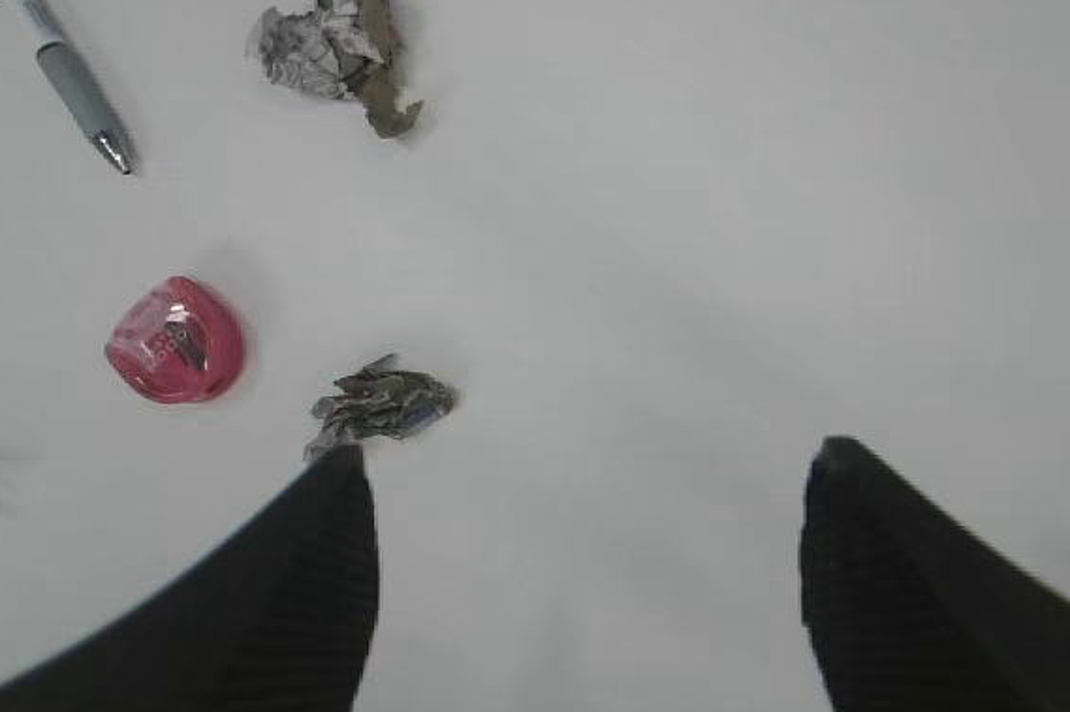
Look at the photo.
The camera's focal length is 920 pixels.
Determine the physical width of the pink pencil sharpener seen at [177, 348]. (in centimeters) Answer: about 4.1 centimeters
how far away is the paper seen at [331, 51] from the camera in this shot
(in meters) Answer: about 0.325 meters
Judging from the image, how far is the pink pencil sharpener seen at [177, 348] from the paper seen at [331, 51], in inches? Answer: about 4.5 inches
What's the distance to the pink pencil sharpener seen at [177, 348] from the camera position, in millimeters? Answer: about 310 millimeters
